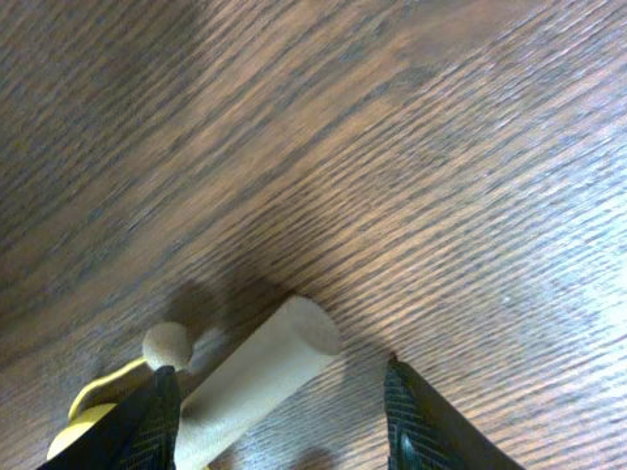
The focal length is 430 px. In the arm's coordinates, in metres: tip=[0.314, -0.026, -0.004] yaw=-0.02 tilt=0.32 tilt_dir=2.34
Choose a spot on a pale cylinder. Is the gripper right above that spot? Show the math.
Pale cylinder: at (282, 357)
Where the gripper would land: (270, 388)
Error right in the picture: about 0.005 m
Error up in the picture: about 0.013 m
Picture right, in the arm's axes = (cos(yaw), sin(yaw)) = (cos(-0.02), sin(-0.02)) = (1.000, -0.020)
Picture up, in the arm's axes = (-sin(yaw), cos(yaw)) = (0.020, 1.000)
Move = error right * picture right + error up * picture up = 0.005 * (1.000, -0.020) + 0.013 * (0.020, 1.000) = (0.005, 0.013) m
Goal = tip + move = (0.314, -0.026) + (0.005, 0.013) = (0.319, -0.013) m
Distance to move = sqrt(0.005^2 + 0.013^2) = 0.014 m
Lined up (within 0.02 m)? 0.014 < 0.02, so yes
